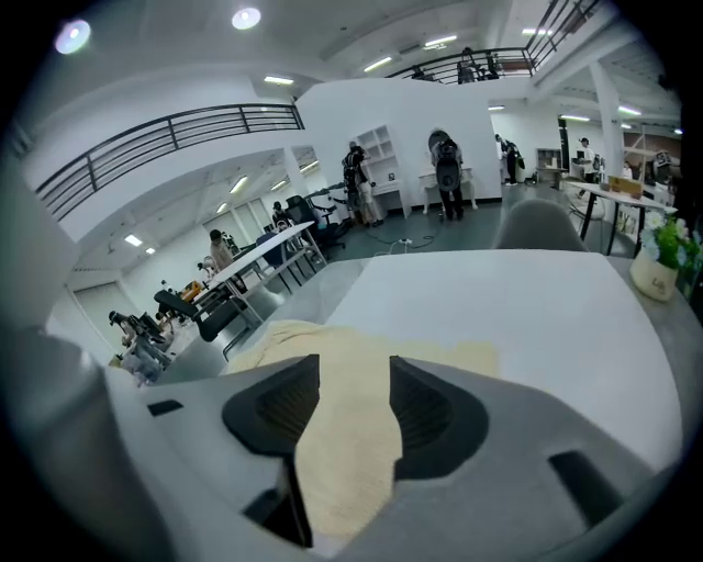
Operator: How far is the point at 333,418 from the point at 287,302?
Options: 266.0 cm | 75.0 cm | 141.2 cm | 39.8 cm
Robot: 39.8 cm
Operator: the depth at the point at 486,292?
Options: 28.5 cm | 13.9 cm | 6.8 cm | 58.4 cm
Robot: 28.5 cm
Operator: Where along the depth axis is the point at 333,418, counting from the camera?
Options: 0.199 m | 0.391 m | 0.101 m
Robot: 0.199 m
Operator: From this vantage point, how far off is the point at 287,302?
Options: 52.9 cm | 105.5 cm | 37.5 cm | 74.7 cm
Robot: 52.9 cm
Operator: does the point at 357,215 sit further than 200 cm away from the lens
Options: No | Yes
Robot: Yes
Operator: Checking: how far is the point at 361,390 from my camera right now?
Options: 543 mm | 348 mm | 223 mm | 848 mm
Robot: 223 mm
